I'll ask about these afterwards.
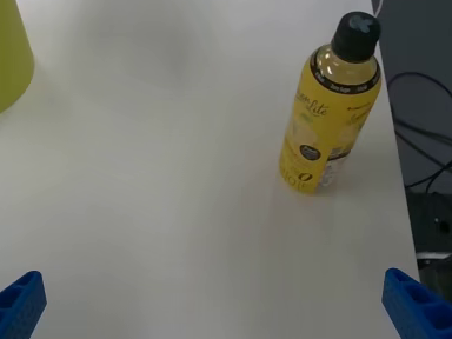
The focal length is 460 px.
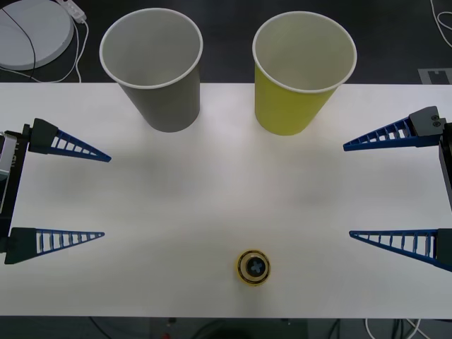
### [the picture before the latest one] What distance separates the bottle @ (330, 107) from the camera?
34.7 cm

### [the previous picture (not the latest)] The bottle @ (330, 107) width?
5.8 cm

